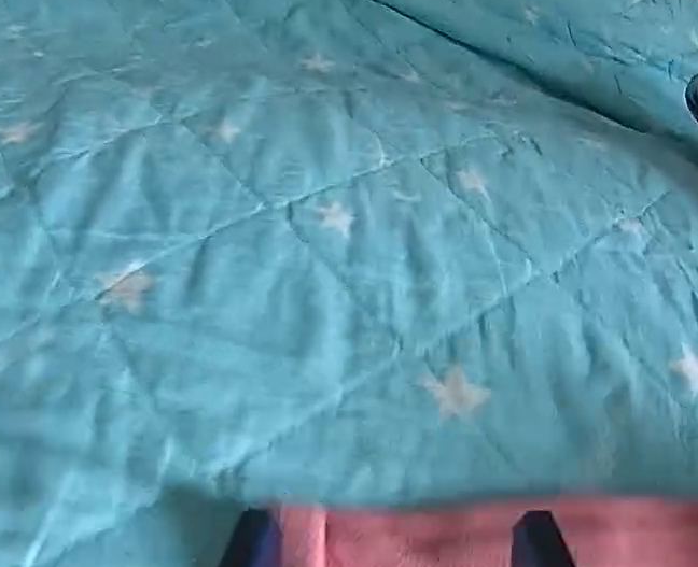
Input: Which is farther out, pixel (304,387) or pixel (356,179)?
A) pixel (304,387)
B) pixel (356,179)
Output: B) pixel (356,179)
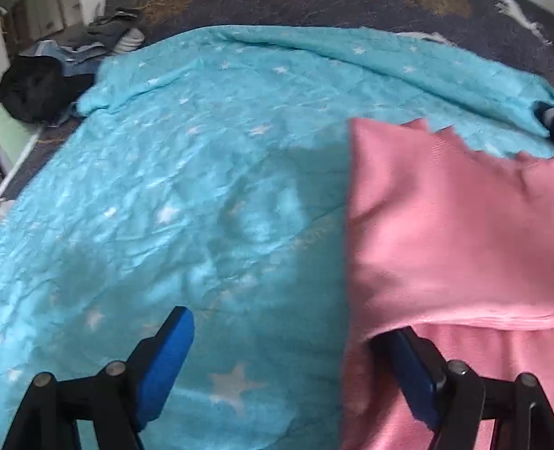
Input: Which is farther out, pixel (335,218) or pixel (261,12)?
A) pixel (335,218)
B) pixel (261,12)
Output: B) pixel (261,12)
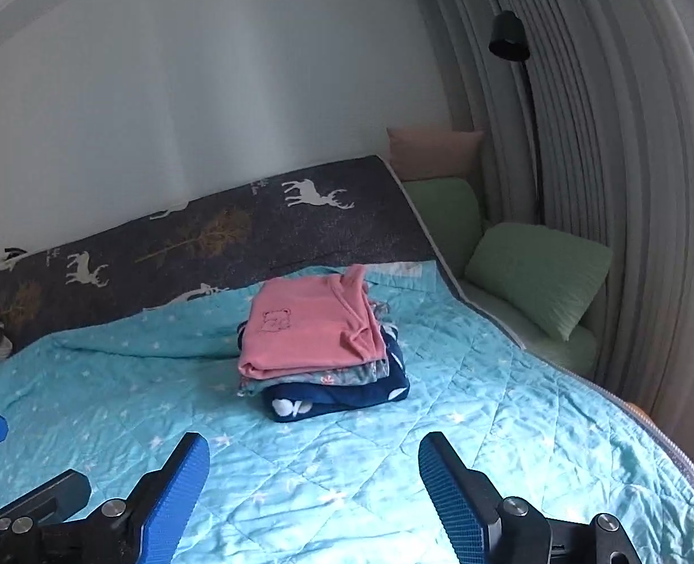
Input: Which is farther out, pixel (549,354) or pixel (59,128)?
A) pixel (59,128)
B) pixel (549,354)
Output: A) pixel (59,128)
